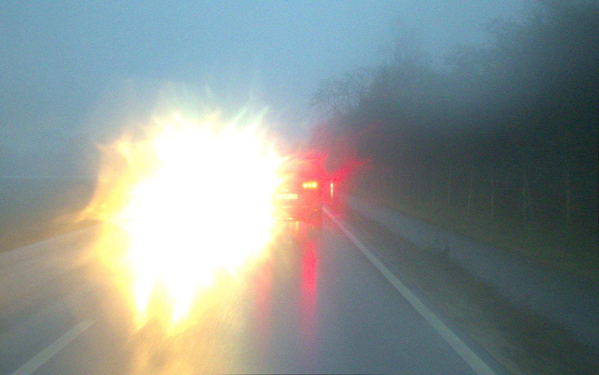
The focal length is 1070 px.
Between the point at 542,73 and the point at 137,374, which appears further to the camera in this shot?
the point at 542,73

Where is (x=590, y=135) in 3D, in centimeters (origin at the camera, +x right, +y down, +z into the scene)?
(728, -119, 2661)

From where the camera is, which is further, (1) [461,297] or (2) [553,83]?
(2) [553,83]

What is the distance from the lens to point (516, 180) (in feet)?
112

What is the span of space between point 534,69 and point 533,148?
273 centimetres

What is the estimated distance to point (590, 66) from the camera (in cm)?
2680

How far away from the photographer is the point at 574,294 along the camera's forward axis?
47.6 feet

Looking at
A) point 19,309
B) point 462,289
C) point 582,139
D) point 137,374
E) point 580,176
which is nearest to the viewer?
point 137,374

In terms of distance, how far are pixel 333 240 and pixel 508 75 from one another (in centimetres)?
1521

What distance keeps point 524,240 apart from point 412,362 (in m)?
18.1

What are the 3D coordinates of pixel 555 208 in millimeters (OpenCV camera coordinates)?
(7742, 731, 32044)

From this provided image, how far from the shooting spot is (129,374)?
8031mm

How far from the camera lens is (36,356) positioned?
334 inches

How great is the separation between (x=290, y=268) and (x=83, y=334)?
14.8 meters

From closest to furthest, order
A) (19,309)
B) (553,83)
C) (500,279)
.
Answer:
(19,309), (500,279), (553,83)

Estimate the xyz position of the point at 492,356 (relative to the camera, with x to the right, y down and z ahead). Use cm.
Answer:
(166, 146, 910)

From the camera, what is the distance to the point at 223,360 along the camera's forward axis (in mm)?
8400

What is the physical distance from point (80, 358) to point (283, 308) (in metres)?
16.0

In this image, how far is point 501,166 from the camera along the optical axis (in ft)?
129

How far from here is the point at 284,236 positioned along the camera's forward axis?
24.8 metres

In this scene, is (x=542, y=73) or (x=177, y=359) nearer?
(x=177, y=359)

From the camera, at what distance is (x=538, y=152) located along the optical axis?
33.2 m

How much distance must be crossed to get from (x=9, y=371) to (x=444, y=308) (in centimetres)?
580
